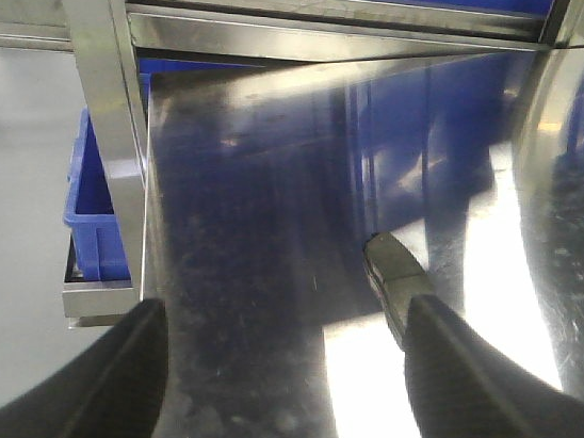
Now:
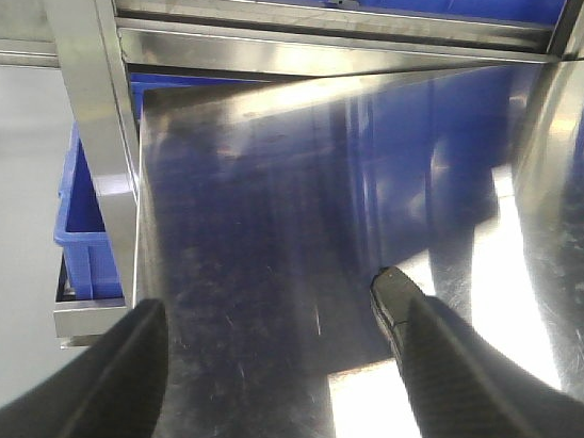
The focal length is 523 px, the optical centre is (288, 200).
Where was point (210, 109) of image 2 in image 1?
[214, 91]
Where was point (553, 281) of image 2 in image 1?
[535, 246]
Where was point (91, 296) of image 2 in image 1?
[98, 278]
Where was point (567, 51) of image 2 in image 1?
[558, 40]
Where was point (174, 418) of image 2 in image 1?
[180, 360]
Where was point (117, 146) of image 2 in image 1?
[126, 129]
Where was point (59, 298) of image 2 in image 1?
[67, 280]
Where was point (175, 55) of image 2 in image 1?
[181, 40]
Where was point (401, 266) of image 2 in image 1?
[393, 232]
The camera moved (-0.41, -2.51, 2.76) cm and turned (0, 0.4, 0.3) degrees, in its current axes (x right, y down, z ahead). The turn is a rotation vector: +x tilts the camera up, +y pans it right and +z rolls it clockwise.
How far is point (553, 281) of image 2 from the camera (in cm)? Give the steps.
Same point in image 1: (535, 246)
Lens distortion: small
Without the rotation = (535, 246) rotated by (0, -0.4, -0.3) degrees = (531, 245)
Shift in y = 245 - 281 = -36 px
Pixels from centre = 245 - 200 = 45 px
Depth = (focal length × move down - pixels from centre × move ahead) / shift = (523 × (-2.51) - 45 × 2.76) / (-36) = (-1312.73 - 124.2) / (-36) = -1436.93 / (-36) = 39.9 cm
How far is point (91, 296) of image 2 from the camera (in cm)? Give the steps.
Same point in image 1: (98, 278)
Lens distortion: small
Without the rotation = (98, 278) rotated by (0, -0.4, -0.3) degrees = (94, 279)
Shift in y = 279 - 296 = -17 px
Pixels from centre = 279 - 200 = 79 px
Depth = (focal length × move down - pixels from centre × move ahead) / shift = (523 × (-2.51) - 79 × 2.76) / (-17) = (-1312.73 - 218.04) / (-17) = -1530.77 / (-17) = 90.0 cm
